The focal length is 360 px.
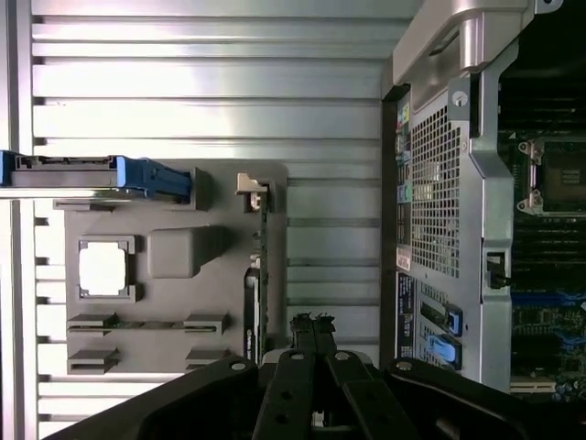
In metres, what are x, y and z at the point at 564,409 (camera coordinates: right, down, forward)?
(0.259, 0.175, 0.339)

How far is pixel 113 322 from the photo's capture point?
34.4 centimetres

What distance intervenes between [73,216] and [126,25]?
19.7 cm

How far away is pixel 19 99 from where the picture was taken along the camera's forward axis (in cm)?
35.7

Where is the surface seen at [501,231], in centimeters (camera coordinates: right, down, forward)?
(11.1, 0.4, 19.0)

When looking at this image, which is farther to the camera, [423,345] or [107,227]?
[107,227]

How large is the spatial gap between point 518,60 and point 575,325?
9.97 inches

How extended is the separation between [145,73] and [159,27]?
4.7 cm

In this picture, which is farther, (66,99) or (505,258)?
(66,99)

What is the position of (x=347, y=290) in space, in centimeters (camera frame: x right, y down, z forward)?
(5.5, 6.5, 36.0)

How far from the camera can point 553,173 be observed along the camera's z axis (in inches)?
13.28

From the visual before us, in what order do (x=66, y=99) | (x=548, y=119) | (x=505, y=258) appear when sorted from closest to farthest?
1. (x=505, y=258)
2. (x=548, y=119)
3. (x=66, y=99)

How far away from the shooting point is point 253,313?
0.916 ft

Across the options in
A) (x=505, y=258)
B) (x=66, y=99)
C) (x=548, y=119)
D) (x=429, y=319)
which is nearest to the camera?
(x=505, y=258)

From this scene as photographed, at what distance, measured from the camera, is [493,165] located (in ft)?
0.65

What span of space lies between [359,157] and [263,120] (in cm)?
10.1

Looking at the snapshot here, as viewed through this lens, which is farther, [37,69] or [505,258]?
[37,69]

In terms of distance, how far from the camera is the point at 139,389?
0.36 metres

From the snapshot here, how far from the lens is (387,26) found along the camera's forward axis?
34.9 cm

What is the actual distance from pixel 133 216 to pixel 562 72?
42.7 cm

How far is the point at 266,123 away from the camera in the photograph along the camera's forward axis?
0.35 m

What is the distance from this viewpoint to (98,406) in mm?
365

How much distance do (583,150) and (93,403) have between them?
54.2cm
